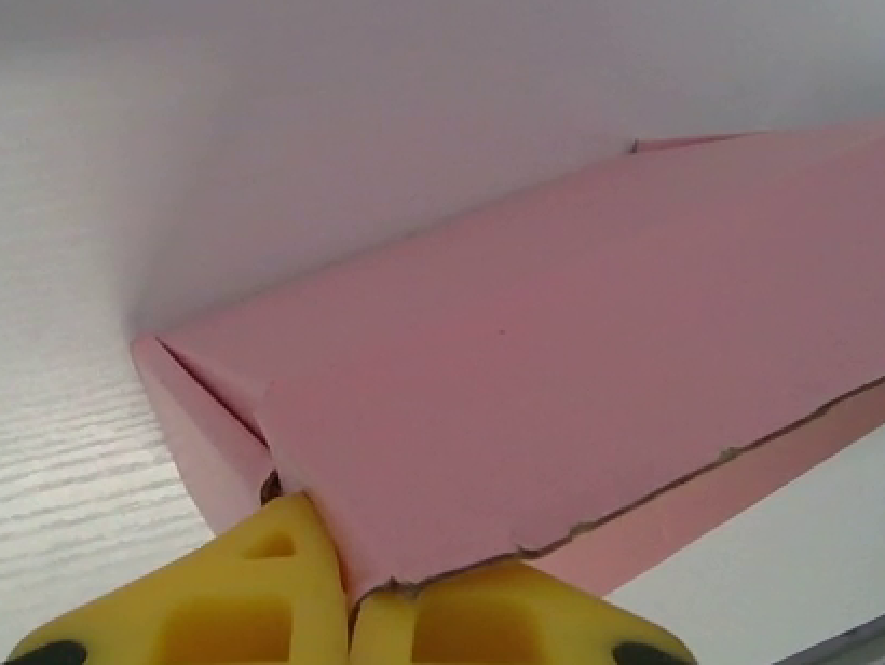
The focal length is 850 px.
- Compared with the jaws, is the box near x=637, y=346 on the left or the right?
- Right
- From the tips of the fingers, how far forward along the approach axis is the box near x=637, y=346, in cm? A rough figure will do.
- Roughly 2 cm
